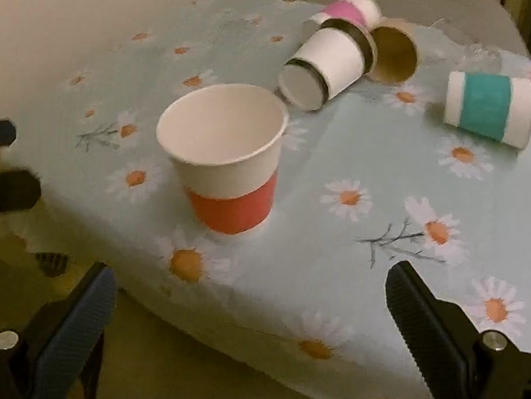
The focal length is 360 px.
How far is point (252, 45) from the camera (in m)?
0.461
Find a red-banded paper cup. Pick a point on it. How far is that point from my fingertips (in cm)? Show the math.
Where the fingertips would meet: pixel (251, 270), depth ≈ 12.9 cm
Red-banded paper cup: pixel (218, 135), depth ≈ 20.0 cm
Ahead = object depth − fingertip depth = 20.0 − 12.9 = 7.1 cm
Right of the fingertips ≈ -1.8 cm
Down from the fingertips ≈ -5.7 cm
Distance = √(ahead² + right² + down²) = √(7.1² + (-1.8)² + (-5.7)²) = 9.3 cm
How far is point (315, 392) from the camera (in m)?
0.258
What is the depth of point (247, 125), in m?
0.203
